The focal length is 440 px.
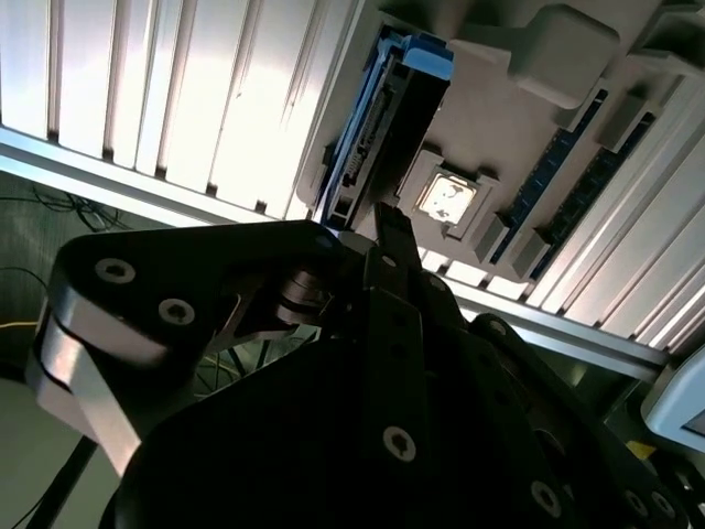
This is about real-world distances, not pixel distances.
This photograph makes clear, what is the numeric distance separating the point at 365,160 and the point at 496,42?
0.089 metres

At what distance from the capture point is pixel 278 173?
1.089 feet

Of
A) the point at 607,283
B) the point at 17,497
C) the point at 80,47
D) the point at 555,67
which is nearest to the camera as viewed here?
the point at 555,67

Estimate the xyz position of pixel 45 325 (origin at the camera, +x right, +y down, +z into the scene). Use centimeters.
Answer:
(-5.8, 1.2, 8.1)

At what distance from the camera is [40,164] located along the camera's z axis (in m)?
0.328

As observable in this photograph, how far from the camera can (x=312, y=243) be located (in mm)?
115

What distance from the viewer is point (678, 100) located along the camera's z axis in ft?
0.983

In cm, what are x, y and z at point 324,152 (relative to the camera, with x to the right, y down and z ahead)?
(-2.0, -8.0, 31.7)

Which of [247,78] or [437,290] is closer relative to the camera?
[437,290]

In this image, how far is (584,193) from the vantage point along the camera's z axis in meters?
0.310

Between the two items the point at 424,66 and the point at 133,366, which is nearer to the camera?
the point at 133,366

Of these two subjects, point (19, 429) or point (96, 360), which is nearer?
point (96, 360)

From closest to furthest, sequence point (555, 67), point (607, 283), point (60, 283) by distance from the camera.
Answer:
point (60, 283) < point (555, 67) < point (607, 283)

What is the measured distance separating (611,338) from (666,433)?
0.115m

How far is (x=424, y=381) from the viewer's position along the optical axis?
3.19 inches

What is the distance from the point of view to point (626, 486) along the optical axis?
0.083 metres

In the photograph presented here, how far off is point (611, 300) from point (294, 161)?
0.301m

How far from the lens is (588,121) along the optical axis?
0.907 feet

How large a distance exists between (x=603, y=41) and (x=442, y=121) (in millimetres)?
153

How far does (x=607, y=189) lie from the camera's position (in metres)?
0.334

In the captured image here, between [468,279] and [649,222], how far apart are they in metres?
0.149

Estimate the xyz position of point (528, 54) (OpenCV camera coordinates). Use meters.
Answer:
(0.064, -0.076, 0.157)

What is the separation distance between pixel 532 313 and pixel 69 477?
3.661 ft
